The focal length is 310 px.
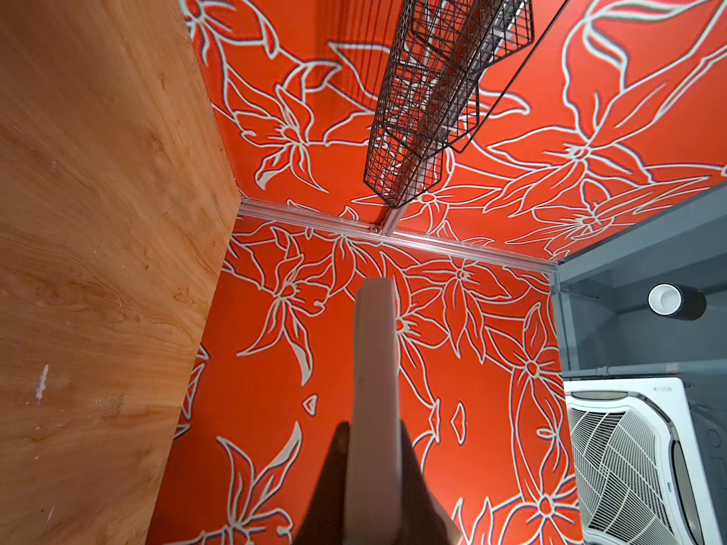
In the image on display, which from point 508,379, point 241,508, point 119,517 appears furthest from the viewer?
point 508,379

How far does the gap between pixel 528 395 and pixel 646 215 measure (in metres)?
0.49

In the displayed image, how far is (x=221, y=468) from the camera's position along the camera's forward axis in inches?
25.84

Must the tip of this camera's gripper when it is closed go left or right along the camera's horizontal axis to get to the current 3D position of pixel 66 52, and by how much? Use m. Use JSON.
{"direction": "left", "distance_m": 0.233}

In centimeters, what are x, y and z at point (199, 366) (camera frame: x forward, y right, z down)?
(70.6, -37.6, 20.1)

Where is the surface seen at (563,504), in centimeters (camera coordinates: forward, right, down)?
(75.6, 48.2, 52.4)

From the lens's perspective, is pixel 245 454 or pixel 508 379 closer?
pixel 245 454

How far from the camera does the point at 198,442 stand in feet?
2.18

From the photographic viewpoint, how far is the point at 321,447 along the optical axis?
27.62 inches

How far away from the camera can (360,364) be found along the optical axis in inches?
3.12

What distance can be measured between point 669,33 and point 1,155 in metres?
0.67

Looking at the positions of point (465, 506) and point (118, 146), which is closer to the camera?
point (118, 146)

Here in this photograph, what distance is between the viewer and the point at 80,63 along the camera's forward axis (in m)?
0.25

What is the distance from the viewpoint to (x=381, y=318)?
0.282 feet

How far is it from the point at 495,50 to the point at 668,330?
2.95m

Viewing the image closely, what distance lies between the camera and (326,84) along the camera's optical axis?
48.9 centimetres

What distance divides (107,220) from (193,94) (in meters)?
0.23

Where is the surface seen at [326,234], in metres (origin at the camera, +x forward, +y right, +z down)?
(0.866, -0.104, -0.104)

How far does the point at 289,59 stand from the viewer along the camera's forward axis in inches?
17.98

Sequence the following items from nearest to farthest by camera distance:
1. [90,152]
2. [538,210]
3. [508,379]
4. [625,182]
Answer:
1. [90,152]
2. [625,182]
3. [538,210]
4. [508,379]

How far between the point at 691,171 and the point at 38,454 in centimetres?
99.1

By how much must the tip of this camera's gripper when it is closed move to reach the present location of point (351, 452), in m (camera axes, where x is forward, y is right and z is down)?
(-0.026, -0.002, -0.010)

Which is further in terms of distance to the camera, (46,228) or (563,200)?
(563,200)

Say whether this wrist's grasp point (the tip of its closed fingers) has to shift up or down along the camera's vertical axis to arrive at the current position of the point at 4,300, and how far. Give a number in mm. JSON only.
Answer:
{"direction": "up", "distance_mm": 29}

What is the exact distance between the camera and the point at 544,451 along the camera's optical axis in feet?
2.58

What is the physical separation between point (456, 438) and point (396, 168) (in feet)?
2.02

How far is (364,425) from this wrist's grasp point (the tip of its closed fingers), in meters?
0.03
